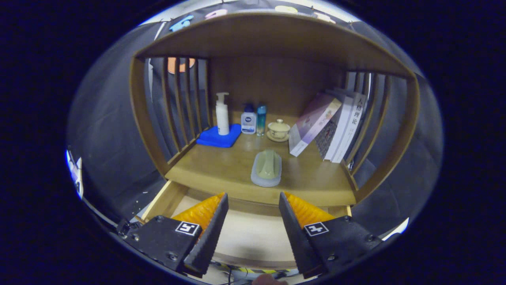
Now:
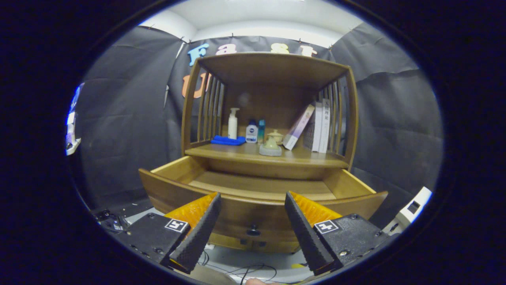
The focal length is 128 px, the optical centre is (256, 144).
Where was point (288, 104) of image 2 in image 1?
[301, 83]
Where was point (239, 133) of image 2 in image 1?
[233, 120]
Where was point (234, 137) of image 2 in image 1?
[225, 131]
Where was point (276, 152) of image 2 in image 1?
[273, 182]
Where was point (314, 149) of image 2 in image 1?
[327, 156]
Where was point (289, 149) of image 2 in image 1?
[295, 155]
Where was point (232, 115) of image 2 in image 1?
[220, 103]
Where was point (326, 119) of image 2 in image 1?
[353, 124]
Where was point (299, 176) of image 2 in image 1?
hidden
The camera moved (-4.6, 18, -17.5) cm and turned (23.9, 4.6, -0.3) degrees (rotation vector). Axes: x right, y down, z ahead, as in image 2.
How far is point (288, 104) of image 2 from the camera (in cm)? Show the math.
In image 1: (301, 83)
Lens distortion: too large to triangulate
Estimated depth ≈ 65.1 cm
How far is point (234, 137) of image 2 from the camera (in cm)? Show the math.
In image 1: (225, 131)
Lens distortion: small
Corrected for the turn = (225, 131) rotated by (-23.9, -4.6, 0.3) degrees = (212, 186)
Parallax in y = 186 − 137 = 49 px
Pixels from centre = 186 − 144 = 42 px
Depth = (focal length × move down − pixels from centre × move ahead) / parallax = (128 × 18 − 42 × (-17.5)) / 49 = (2304 − (-735)) / 49 = 3039 / 49 = 62.0 cm
